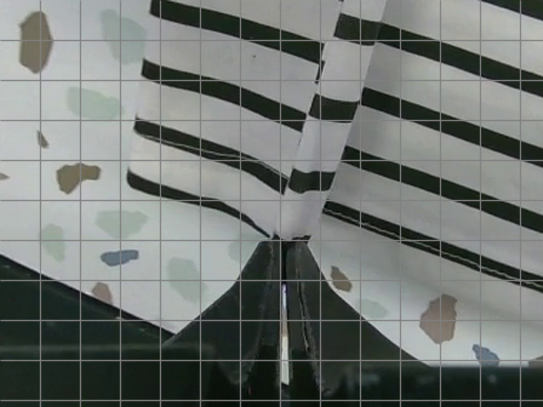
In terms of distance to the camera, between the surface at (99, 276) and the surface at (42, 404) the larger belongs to the surface at (99, 276).
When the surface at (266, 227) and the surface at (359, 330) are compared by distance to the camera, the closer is the surface at (359, 330).
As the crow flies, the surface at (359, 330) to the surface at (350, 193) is 9.1 centimeters.
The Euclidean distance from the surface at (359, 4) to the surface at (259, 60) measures 3.4 centimeters.
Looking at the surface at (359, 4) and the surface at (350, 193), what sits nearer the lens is the surface at (359, 4).
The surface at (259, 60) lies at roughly 16.7 centimeters from the camera.
